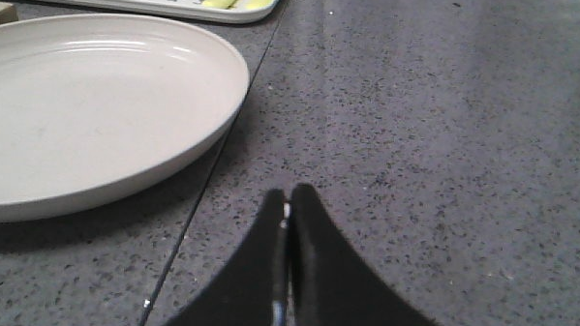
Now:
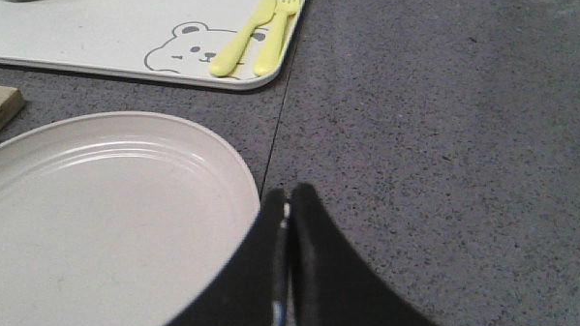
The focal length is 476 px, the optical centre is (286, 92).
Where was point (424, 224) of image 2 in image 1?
[408, 113]
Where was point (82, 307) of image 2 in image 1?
[62, 150]
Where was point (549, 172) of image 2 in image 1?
[530, 85]
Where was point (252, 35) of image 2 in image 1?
out of view
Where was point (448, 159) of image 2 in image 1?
[433, 74]
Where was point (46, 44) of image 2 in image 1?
out of view
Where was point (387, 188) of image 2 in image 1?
[373, 89]
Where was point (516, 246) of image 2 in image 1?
[498, 129]
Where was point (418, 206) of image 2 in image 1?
[403, 101]
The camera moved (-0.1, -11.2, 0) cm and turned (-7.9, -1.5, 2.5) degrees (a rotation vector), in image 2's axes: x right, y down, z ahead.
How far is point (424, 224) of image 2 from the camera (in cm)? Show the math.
In image 1: (408, 113)
Lens distortion: small
Without the rotation = (408, 113) rotated by (7.9, 1.5, -2.5) degrees = (421, 41)
Disparity in y = 41 - 224 = -183 px
Pixels from centre = 41 - 92 = -51 px
Depth = (focal length * move down - pixels from centre * move ahead) / disparity = (476 * (-11.2) - (-51) * 0) / (-183) = (-5331.2 - 0) / (-183) = -5331.2 / (-183) = 29.1 cm
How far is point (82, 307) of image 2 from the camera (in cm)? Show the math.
In image 1: (62, 150)
Lens distortion: small
Without the rotation = (62, 150) rotated by (7.9, 1.5, -2.5) degrees = (80, 93)
Disparity in y = 93 - 307 = -214 px
Pixels from centre = 93 - 92 = 1 px
Depth = (focal length * move down - pixels from centre * move ahead) / disparity = (476 * (-11.2) - 1 * 0) / (-214) = (-5331.2 - 0) / (-214) = -5331.2 / (-214) = 24.9 cm
